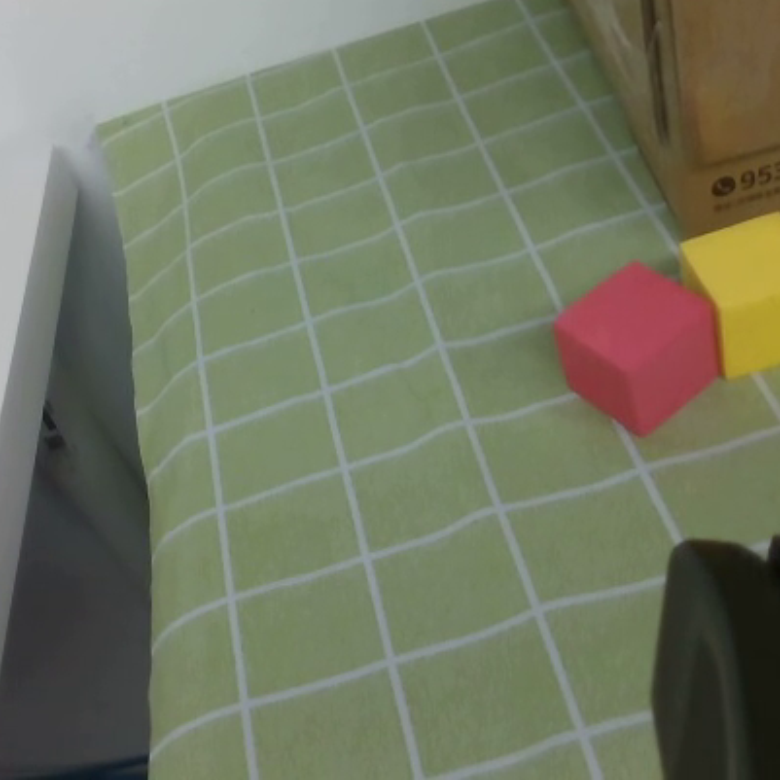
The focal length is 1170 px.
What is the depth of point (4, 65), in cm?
69.4
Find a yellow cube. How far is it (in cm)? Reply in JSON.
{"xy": [757, 273], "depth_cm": 41.6}
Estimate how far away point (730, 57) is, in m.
0.420
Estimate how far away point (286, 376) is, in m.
0.509
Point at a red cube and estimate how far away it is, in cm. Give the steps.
Position in the image: (637, 343)
Endpoints: (579, 395), (699, 295)
Span in pixels = sqrt((699 - 579)^2 + (395 - 295)^2) = 156 px
Actual span ≈ 5.7 cm
Depth = focal length * actual span / span in pixels = 1170 * 5.7 / 156 = 42.8 cm
